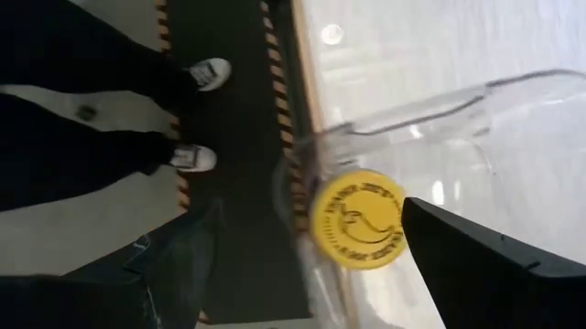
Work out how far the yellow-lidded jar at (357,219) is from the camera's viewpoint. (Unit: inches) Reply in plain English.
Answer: Looks like 5.8 inches.
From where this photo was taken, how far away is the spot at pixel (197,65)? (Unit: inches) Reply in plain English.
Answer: Roughly 45.5 inches from the viewpoint.
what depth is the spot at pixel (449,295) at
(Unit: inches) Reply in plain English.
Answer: It's about 3.2 inches away.
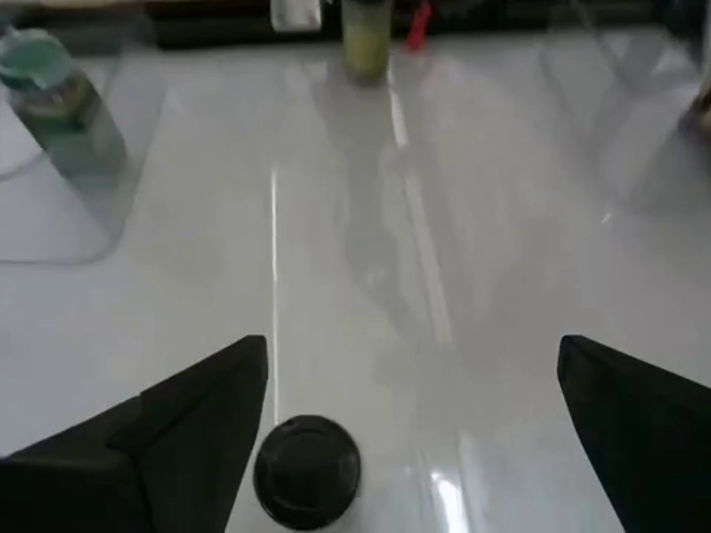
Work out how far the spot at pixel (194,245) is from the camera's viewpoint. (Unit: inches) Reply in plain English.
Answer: Looks like 14.8 inches.
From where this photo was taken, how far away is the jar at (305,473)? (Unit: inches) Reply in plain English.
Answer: Roughly 7.5 inches from the viewpoint.
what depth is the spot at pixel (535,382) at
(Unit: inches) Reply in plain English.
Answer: It's about 12.5 inches away.
